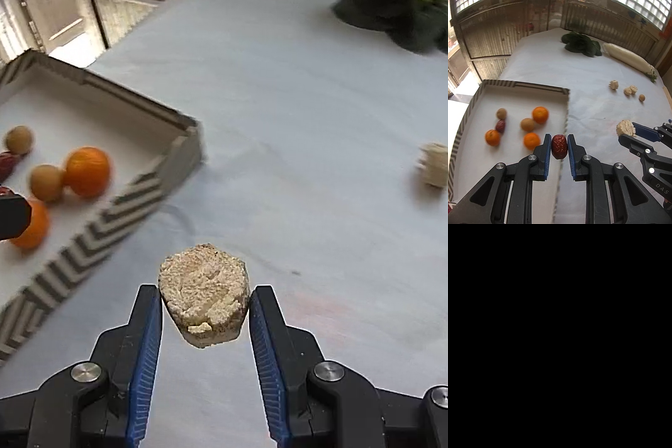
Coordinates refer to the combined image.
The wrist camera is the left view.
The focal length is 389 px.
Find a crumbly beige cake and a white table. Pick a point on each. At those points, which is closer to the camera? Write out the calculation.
Crumbly beige cake: pixel (204, 294), depth ~ 11.5 cm
White table: pixel (321, 131), depth ~ 27.1 cm
Compare the depths: 11.5 < 27.1
Closer to the camera: crumbly beige cake
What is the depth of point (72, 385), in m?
0.071
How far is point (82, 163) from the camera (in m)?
0.243
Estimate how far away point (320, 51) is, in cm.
33.1
